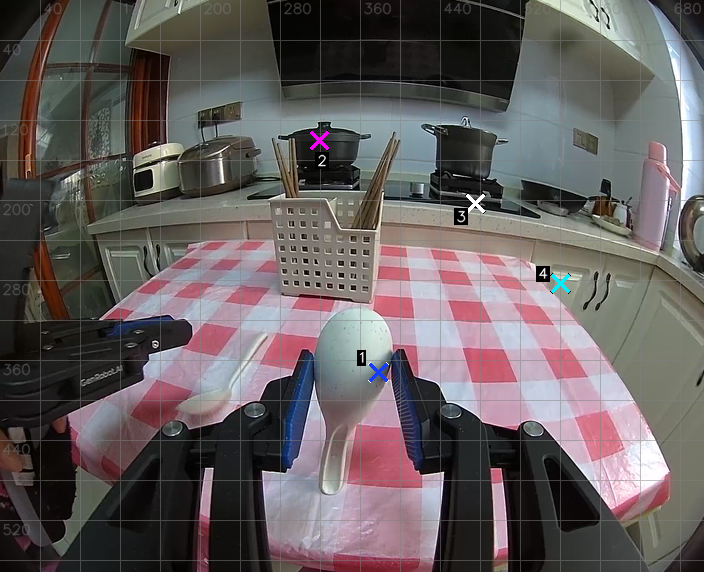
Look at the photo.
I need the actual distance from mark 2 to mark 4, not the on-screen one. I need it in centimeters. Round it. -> 81
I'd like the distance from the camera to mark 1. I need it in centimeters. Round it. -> 12
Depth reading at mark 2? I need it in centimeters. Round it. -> 74
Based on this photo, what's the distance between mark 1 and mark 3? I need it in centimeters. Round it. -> 70
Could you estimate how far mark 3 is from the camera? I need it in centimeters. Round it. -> 68
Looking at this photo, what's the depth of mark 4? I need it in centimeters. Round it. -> 62
